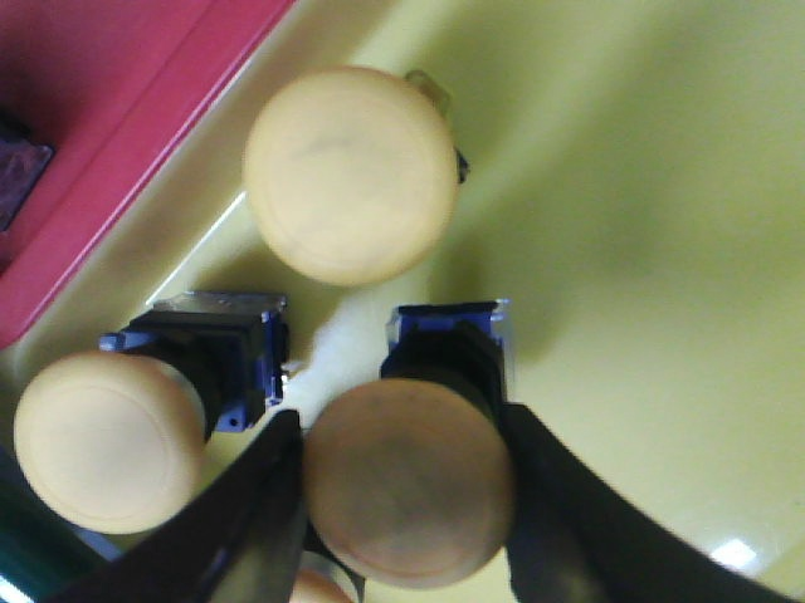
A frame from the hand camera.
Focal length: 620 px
> Camera distance of the red tray? (in cm) Number only.
18.1
> Check whether the yellow button at (350, 176) measures more than 2cm from side to side. (yes/no)
Yes
> Depth of the yellow button at (350, 176) from the viewer? (in cm) Number only.
10.8
